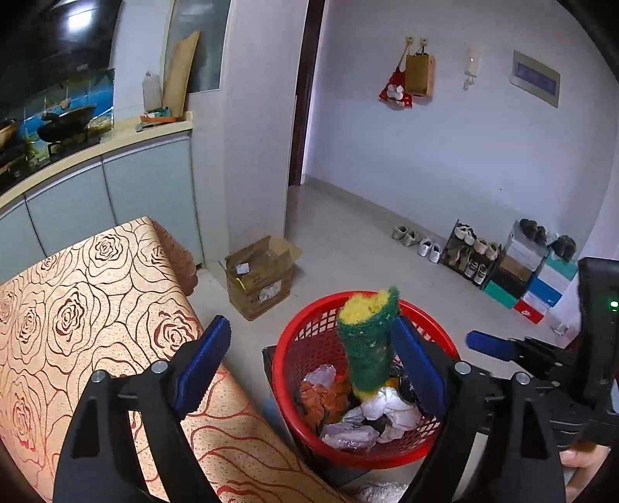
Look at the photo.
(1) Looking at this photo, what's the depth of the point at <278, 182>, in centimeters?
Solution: 95.8 cm
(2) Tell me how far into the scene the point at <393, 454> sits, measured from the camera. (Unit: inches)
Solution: 6.7 in
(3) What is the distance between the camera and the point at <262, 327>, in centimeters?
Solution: 100.0 cm
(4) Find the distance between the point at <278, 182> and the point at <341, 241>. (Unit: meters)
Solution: 0.754 m
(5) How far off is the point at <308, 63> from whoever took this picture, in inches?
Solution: 61.9 in
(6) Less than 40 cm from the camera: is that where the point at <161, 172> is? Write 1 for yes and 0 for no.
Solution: 0
